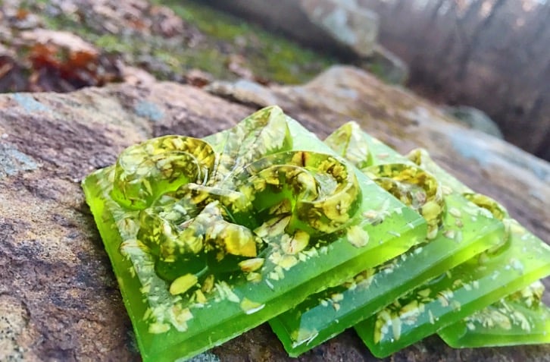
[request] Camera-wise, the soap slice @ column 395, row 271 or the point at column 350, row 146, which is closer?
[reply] The soap slice @ column 395, row 271 is in front.
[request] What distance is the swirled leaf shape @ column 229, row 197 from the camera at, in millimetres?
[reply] I'd estimate 175 millimetres.
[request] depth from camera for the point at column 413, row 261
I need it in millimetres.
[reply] 190 millimetres from the camera.
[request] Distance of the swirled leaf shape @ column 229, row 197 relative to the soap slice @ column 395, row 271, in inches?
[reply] 1.7 inches
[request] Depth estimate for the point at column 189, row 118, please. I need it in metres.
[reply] The point at column 189, row 118 sits about 0.271 metres away.
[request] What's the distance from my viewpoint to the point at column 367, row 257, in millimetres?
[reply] I'd say 178 millimetres.
